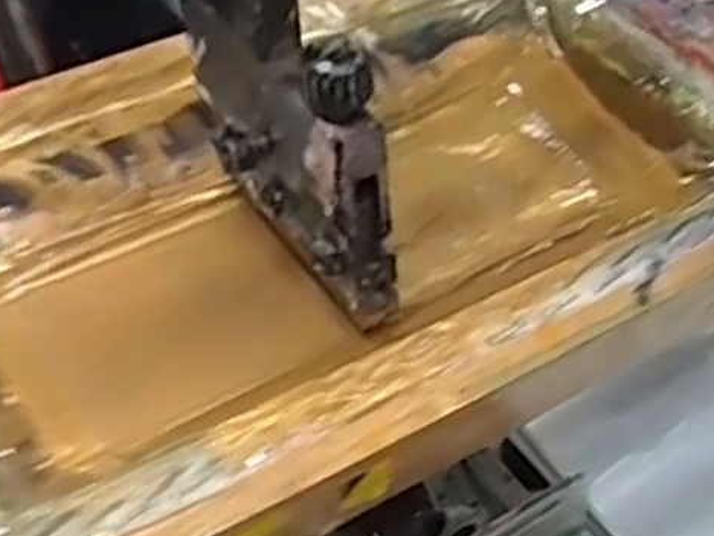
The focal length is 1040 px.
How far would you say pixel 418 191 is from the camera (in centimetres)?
31.0

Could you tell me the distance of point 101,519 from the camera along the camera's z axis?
0.21 m

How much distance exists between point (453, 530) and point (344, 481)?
0.457ft

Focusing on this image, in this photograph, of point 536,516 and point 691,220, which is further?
point 536,516

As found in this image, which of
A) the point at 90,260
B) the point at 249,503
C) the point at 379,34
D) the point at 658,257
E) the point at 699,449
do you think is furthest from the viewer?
the point at 699,449

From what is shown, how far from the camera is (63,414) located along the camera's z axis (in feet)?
0.84

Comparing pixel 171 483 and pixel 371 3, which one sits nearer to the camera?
pixel 171 483

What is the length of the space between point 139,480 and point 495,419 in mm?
77

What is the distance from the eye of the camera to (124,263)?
0.969 ft

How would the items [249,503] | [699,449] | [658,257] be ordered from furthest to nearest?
[699,449] → [658,257] → [249,503]

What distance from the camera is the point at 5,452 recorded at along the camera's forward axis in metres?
0.25

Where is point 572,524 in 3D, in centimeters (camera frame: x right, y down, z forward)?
(8.1, 9.6, 37.7)

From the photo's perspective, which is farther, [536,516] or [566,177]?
[536,516]

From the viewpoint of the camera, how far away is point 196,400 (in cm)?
26.1

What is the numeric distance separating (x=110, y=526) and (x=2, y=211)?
119mm

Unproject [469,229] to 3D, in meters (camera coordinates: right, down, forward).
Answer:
(0.032, -0.011, 0.298)

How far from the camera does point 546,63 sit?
13.33 inches

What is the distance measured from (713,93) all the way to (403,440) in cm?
15.1

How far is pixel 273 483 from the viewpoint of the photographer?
0.21m

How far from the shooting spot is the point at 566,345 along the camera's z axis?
0.23 meters

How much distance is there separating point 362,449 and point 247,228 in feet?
0.33

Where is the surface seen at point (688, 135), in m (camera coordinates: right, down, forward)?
(0.097, -0.039, 0.300)

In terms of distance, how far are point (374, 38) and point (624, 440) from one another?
0.20 metres
